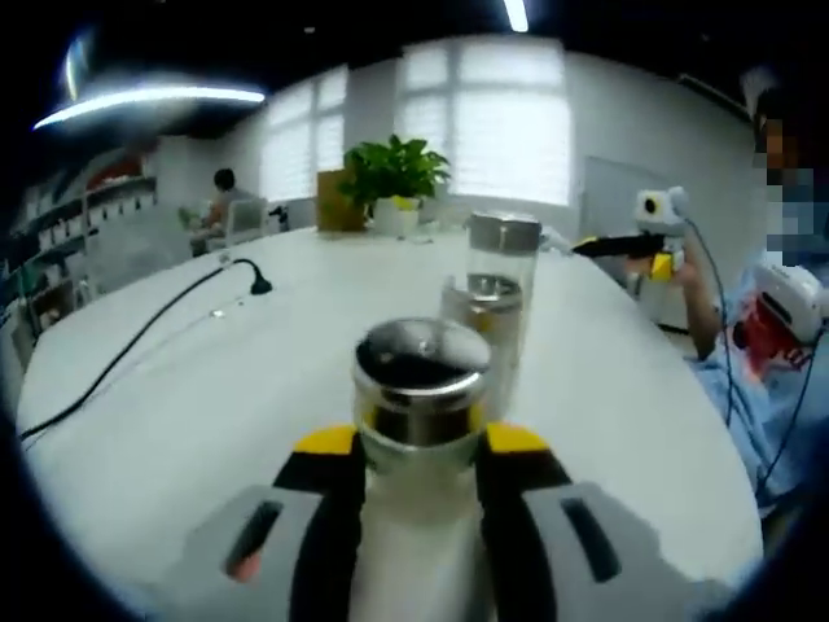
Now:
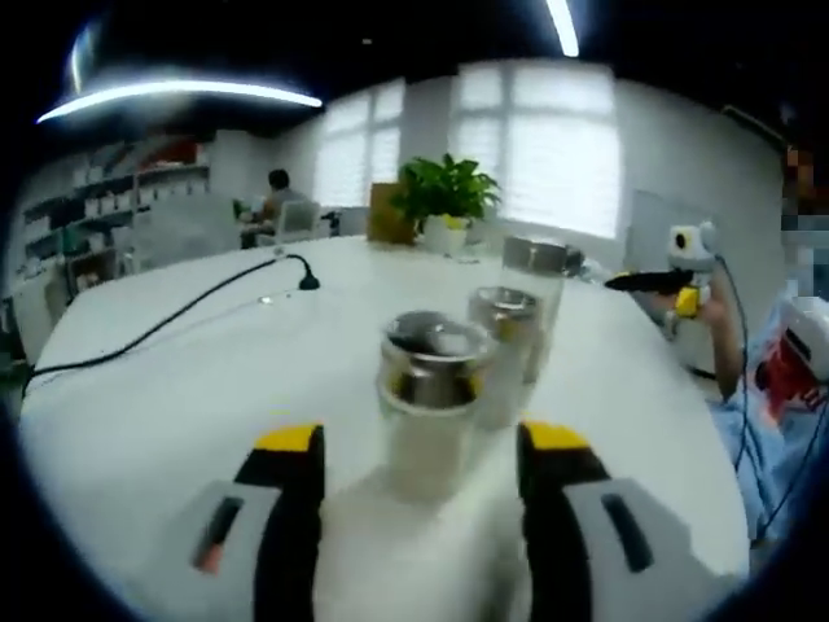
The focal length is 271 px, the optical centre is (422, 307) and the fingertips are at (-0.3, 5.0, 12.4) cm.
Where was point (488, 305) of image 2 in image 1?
[467, 299]
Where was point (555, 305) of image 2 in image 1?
[529, 284]
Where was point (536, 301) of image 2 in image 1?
[516, 287]
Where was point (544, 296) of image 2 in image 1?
[517, 275]
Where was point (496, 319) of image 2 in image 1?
[475, 314]
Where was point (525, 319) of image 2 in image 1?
[507, 311]
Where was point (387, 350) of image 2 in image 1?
[359, 379]
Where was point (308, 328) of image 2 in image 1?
[268, 334]
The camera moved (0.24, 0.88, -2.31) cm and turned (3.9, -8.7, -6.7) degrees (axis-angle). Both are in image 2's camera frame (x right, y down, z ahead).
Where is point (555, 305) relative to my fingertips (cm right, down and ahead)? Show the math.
Same point in image 1: (529, 284)
Lens distortion: too large to triangulate
Depth ≈ 20.8 cm
Right of the camera ≈ 11.2 cm
Down from the camera ≈ -0.2 cm
From the fingertips = (right, down, depth) - fingertips = (11.2, -0.2, 20.8) - (-0.3, 5.0, 12.4) = (11.5, -5.2, 8.4) cm
Between the fingers? no
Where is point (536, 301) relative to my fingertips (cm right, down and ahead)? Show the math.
Same point in image 1: (516, 287)
Lens distortion: too large to triangulate
Depth ≈ 15.4 cm
Right of the camera ≈ 7.0 cm
Down from the camera ≈ -0.4 cm
From the fingertips = (right, down, depth) - fingertips = (7.0, -0.4, 15.4) - (-0.3, 5.0, 12.4) = (7.3, -5.4, 3.0) cm
Between the fingers? no
